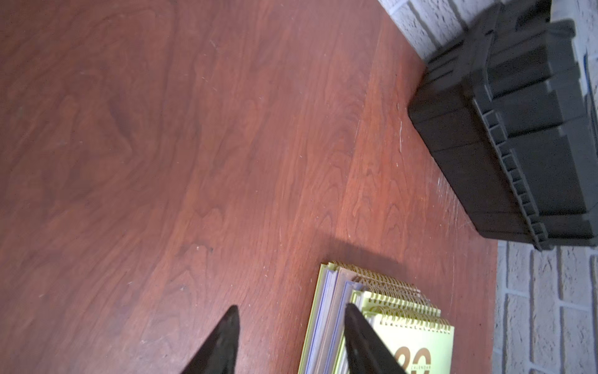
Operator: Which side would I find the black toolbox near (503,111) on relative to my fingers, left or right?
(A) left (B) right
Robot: B
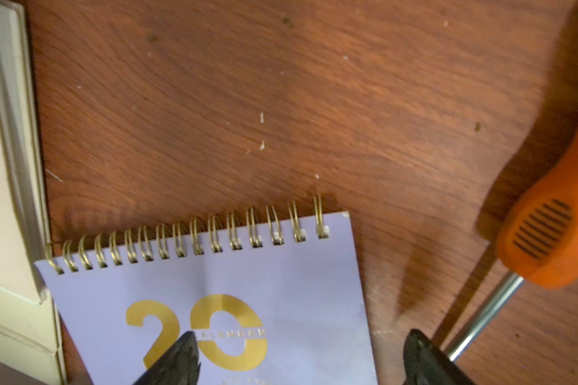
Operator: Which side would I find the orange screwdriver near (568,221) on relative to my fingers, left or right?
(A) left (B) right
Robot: B
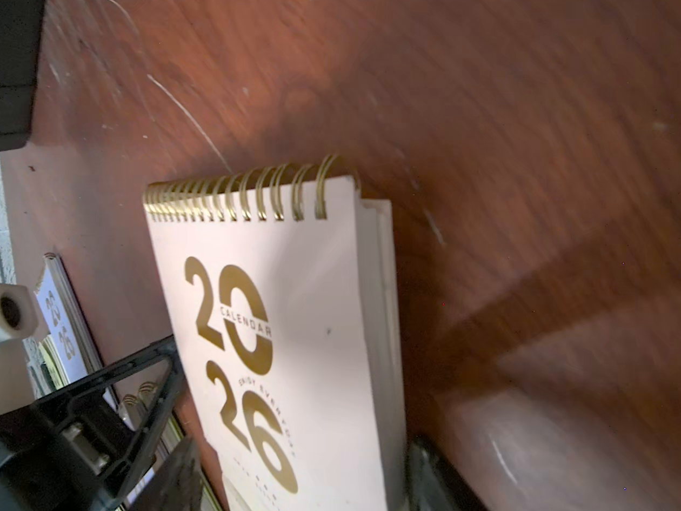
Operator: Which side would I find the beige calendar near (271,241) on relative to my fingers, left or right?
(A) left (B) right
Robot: A
